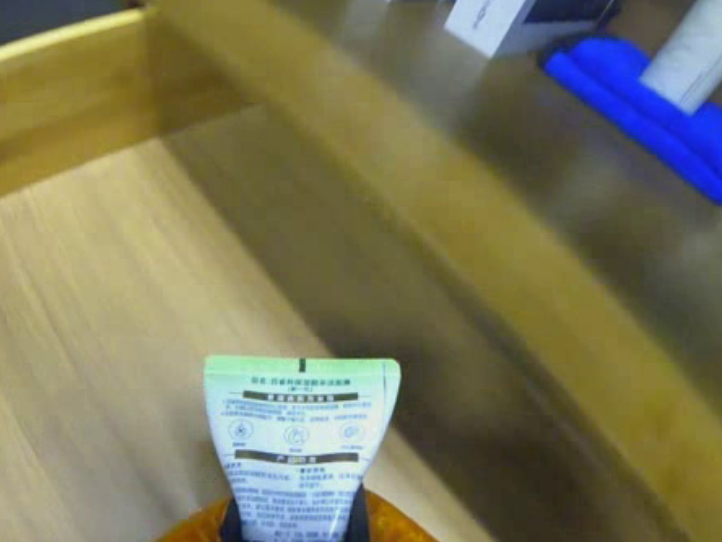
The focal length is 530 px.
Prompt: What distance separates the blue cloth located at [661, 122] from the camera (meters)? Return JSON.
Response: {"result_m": 0.245}

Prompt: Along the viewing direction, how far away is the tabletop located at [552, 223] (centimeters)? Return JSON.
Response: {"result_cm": 18.6}

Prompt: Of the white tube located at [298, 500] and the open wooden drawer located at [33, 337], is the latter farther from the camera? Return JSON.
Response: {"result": true}

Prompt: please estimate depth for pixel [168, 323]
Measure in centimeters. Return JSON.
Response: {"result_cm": 23.9}

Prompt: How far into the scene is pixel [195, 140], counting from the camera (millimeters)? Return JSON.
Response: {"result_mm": 309}

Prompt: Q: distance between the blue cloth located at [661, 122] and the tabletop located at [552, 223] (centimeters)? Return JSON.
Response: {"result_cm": 13.1}

